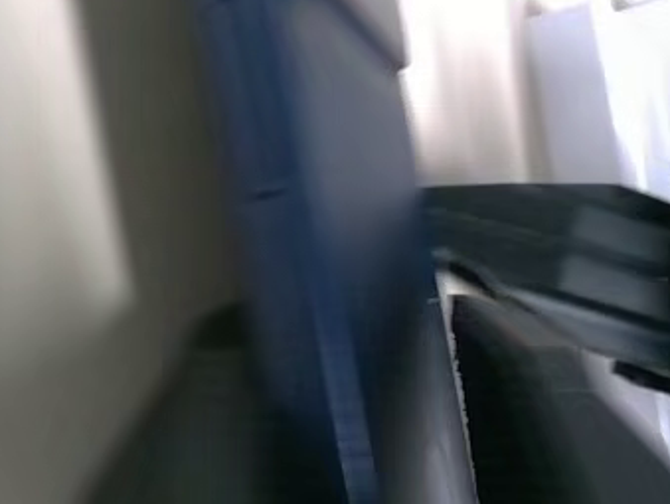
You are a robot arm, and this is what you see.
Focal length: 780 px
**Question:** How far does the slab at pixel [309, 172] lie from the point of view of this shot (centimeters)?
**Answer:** 6.9 cm

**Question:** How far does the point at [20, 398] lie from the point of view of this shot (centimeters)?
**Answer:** 7.1 cm

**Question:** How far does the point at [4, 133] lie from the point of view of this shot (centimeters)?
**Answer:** 7.4 cm

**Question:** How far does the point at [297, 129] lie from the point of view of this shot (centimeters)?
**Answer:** 6.9 cm

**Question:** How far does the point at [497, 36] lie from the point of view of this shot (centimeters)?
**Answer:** 21.1 cm

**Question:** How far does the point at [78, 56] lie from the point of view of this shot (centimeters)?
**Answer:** 8.4 cm

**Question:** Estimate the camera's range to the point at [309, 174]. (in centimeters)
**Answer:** 6.9 cm

